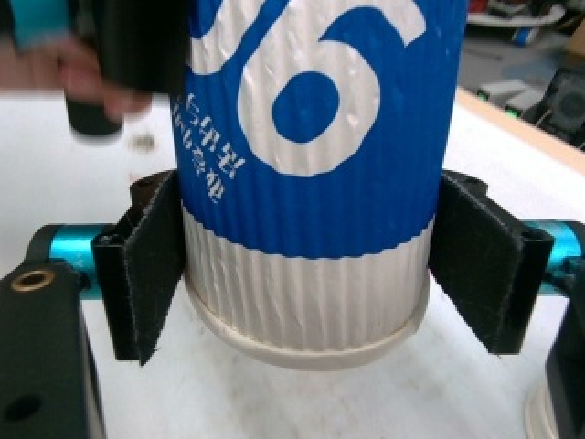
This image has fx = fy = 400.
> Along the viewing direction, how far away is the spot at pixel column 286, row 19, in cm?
It's about 6.6 cm away.
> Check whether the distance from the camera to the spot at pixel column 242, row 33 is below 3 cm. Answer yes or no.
No.
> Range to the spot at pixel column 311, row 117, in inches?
The camera is 2.8 in from the spot at pixel column 311, row 117.
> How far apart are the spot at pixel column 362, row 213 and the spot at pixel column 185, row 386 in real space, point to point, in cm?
My estimate is 17.1 cm.
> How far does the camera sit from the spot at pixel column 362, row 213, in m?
The depth is 0.080 m.
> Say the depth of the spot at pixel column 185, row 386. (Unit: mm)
Looks like 208 mm.
